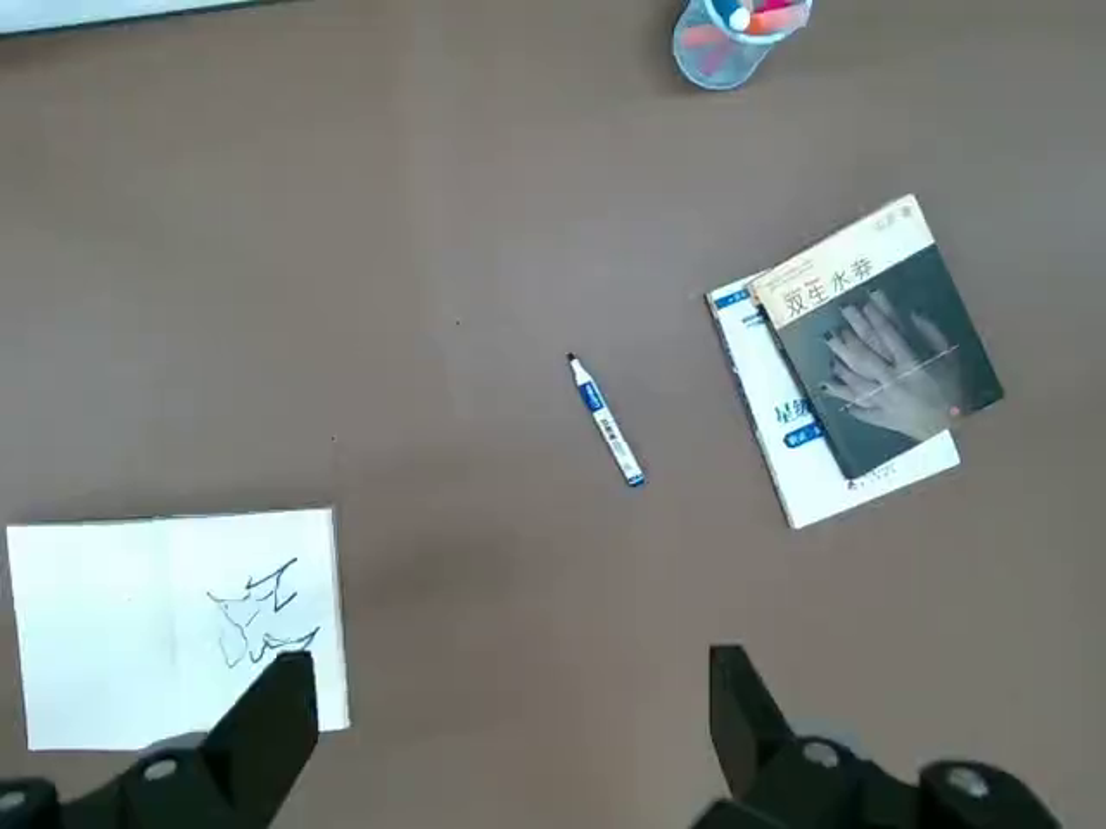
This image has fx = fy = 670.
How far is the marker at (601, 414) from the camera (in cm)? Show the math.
Physical size ~ 13.8 cm
Edge pixels: (569, 353), (638, 484)
Apparent size = sqrt((638 - 569)**2 + (484 - 353)**2) = 148 px
Depth = focal length * physical size / apparent size = 670 * 13.8 / 148 = 62.5 cm
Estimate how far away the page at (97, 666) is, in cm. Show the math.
Physical size ~ 20.8 cm
Edge pixels: (85, 526), (104, 748)
Apparent size = sqrt((104 - 85)**2 + (748 - 526)**2) = 223 px
Depth = focal length * physical size / apparent size = 670 * 20.8 / 223 = 62.5 cm
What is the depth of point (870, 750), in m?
0.658
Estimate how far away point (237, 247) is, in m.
0.600
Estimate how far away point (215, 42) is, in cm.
58.8
